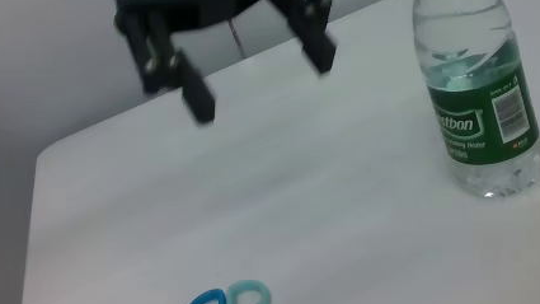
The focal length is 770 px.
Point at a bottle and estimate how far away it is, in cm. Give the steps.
Position in the image: (466, 46)
Edges: (422, 70), (516, 41)
Size in pixels = √((516 − 422)² + (70 − 41)²) = 98 px
Actual size ≈ 5.8 cm
Distance = focal length × actual size / size in pixels = 770 × 5.8 / 98 = 45.6 cm
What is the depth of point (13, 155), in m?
0.844
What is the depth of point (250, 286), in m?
0.490
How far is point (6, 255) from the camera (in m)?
0.876
